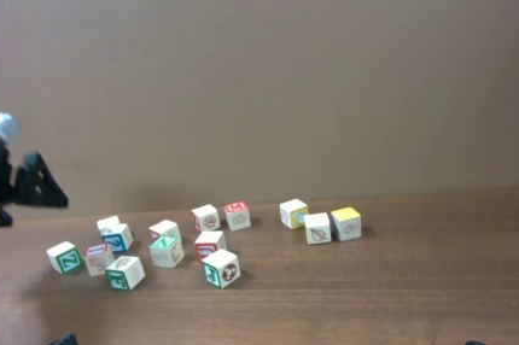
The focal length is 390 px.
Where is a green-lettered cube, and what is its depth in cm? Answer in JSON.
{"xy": [126, 269], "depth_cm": 45.8}
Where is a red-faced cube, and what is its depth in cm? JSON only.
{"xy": [209, 241], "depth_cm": 48.9}
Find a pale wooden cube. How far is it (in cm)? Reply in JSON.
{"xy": [220, 263], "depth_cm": 44.2}
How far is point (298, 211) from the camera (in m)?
0.54
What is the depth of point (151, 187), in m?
0.67
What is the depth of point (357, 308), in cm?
38.6
